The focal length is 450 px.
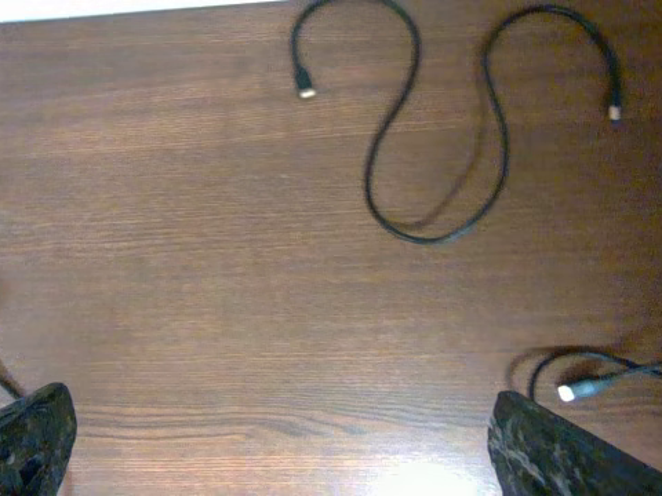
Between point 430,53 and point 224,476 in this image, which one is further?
point 430,53

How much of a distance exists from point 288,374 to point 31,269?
0.886 ft

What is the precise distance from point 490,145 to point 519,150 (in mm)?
28

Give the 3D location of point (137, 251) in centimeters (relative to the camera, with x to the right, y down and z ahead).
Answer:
(-18.7, 0.3, 41.5)

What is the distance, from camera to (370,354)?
413mm

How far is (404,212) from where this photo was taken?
43.5 cm

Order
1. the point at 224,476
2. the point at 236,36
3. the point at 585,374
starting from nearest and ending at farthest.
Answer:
the point at 224,476 → the point at 585,374 → the point at 236,36

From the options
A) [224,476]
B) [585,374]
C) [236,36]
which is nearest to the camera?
[224,476]

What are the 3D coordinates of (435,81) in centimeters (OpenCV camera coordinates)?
(10.2, -16.5, 45.6)

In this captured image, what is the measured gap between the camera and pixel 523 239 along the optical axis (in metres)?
0.437

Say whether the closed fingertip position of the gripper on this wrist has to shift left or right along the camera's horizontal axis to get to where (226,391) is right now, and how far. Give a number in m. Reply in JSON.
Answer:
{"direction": "left", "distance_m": 0.085}

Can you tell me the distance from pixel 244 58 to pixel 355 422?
36.9 centimetres

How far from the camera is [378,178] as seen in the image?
1.438 feet

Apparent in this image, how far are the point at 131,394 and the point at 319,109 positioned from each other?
1.072ft

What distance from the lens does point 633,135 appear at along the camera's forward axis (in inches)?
18.02

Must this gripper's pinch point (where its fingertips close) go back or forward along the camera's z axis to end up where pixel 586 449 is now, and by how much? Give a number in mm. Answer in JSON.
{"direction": "back", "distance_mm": 23}

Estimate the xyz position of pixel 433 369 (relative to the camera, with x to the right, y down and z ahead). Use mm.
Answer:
(91, 110, 414)

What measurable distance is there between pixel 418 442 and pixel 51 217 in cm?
40.7

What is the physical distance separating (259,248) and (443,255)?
17.2cm

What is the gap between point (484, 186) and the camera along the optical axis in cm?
44.3

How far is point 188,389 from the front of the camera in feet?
1.310

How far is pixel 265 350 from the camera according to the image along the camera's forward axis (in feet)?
1.340

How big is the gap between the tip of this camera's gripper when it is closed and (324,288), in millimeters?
325

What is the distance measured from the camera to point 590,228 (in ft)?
1.449

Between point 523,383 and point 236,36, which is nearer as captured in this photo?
point 523,383

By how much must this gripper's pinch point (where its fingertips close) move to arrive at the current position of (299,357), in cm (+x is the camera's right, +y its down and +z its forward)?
(-1.9, 6.6, 31.5)

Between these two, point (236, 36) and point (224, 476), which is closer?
point (224, 476)
